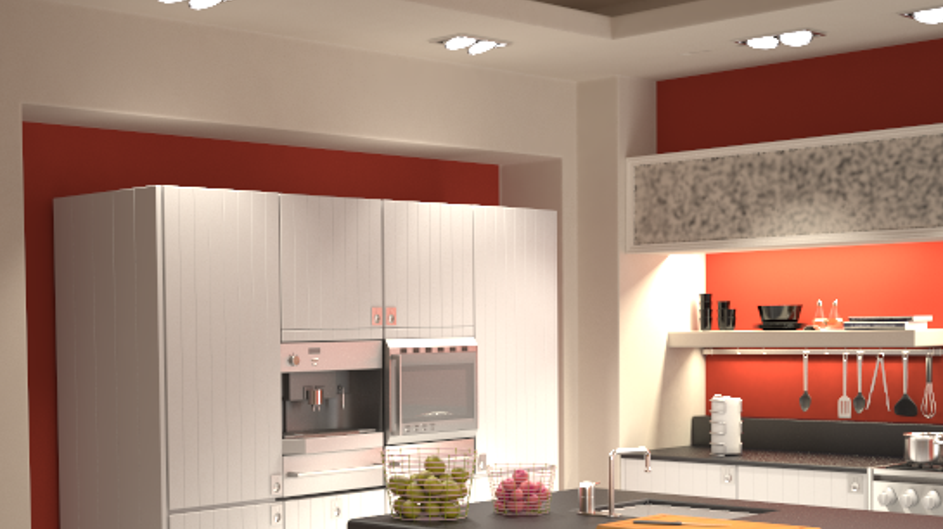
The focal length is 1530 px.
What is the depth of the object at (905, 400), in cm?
778.6
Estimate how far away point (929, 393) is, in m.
7.65
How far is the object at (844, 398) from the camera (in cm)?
809.2
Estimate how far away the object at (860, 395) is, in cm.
795.1
